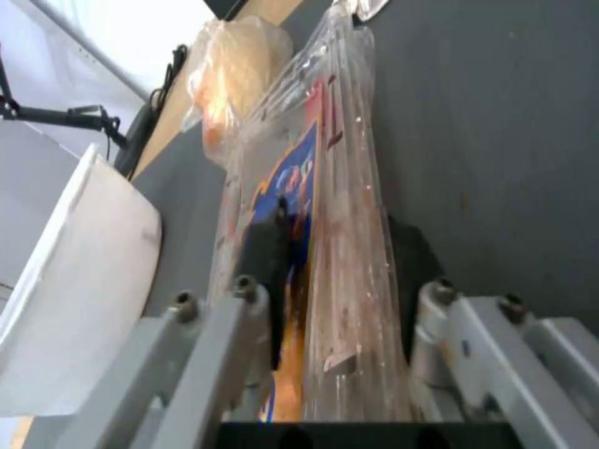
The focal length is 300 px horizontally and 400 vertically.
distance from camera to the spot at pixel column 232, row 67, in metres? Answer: ~0.237 meters
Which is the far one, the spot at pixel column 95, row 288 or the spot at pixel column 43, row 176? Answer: the spot at pixel column 43, row 176
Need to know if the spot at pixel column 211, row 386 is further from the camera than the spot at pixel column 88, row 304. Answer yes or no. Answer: no
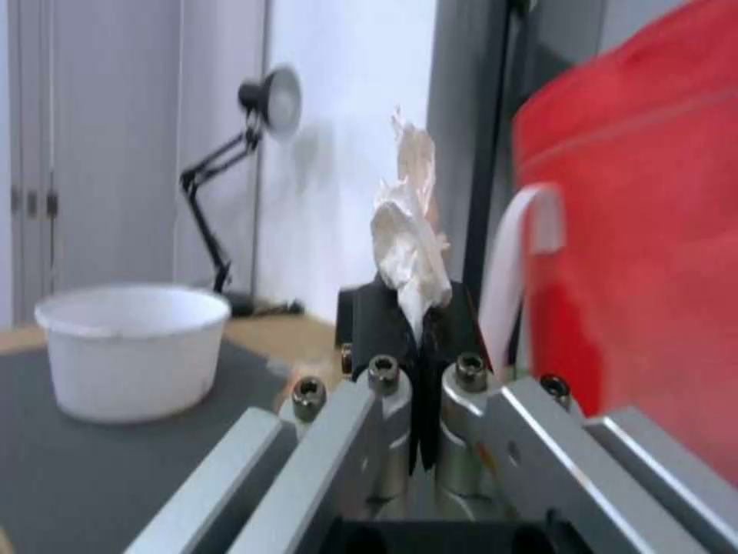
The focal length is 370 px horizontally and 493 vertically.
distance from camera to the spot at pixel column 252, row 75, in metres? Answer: ~1.070 meters
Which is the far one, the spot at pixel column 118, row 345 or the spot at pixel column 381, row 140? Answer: the spot at pixel column 381, row 140
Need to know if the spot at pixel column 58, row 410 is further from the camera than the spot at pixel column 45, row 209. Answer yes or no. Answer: no
